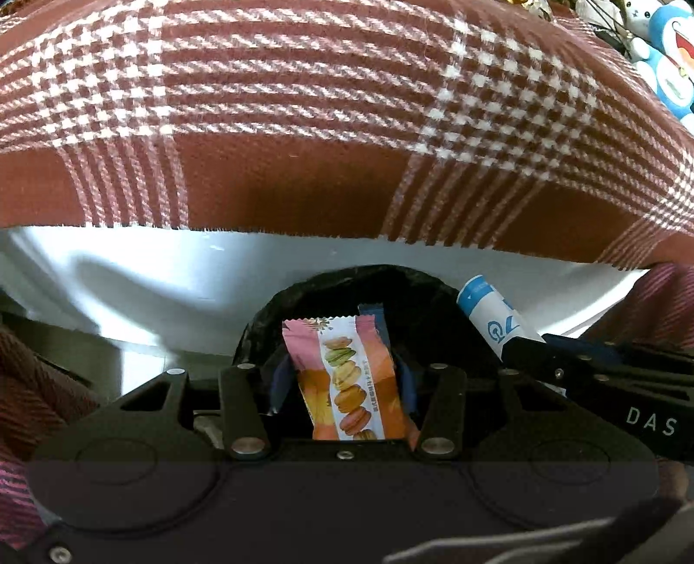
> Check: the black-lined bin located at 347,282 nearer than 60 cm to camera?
Yes.
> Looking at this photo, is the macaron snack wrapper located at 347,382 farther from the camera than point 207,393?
Yes.
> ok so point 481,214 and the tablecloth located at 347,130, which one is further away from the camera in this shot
Point 481,214.
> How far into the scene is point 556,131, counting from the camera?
0.131 m.
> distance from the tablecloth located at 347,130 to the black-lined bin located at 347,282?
0.201 m.
